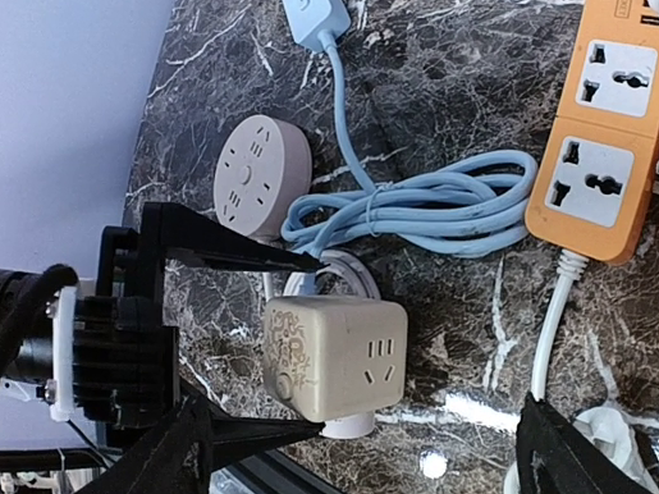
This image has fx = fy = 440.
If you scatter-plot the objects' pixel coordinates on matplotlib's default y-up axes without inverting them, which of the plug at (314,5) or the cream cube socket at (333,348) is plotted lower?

The plug

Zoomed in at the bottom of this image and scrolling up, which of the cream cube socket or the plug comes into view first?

The cream cube socket

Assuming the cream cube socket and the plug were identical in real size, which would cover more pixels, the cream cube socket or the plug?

The cream cube socket

